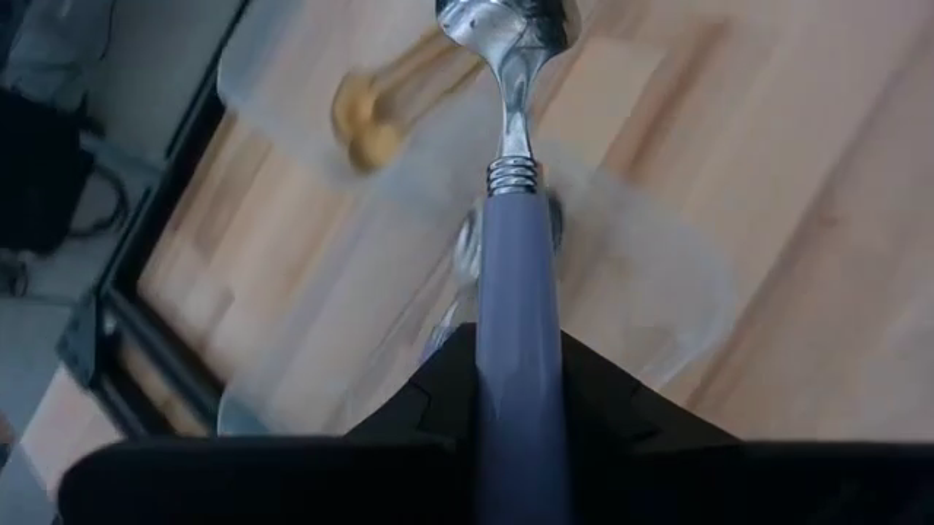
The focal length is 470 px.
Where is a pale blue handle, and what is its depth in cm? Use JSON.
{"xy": [523, 487], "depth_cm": 6.9}
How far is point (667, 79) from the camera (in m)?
0.242
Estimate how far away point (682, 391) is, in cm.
21.4
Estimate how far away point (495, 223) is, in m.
0.090
